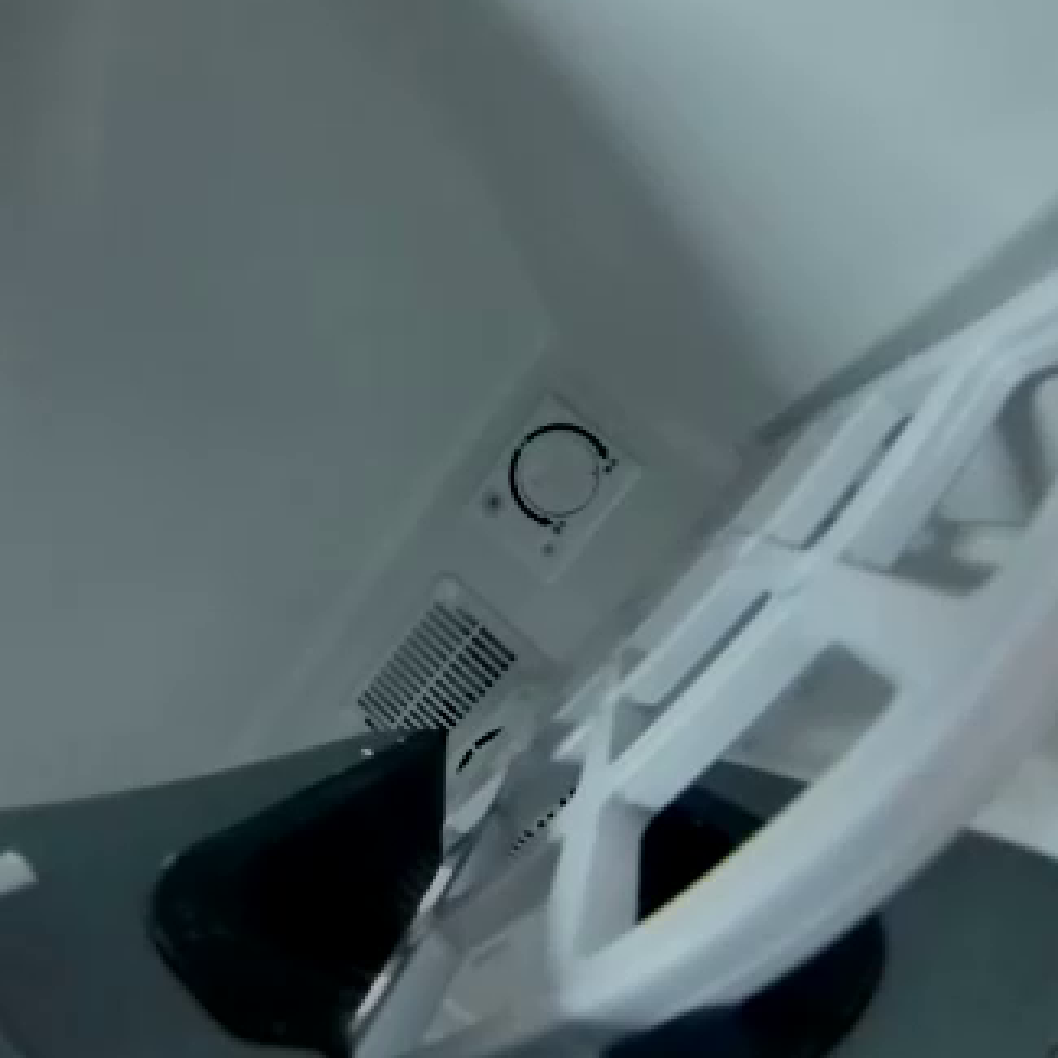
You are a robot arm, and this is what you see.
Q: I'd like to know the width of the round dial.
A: 4.5 cm
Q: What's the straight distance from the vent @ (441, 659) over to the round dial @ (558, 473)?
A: 10.5 cm
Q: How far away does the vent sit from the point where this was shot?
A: 22.8 cm
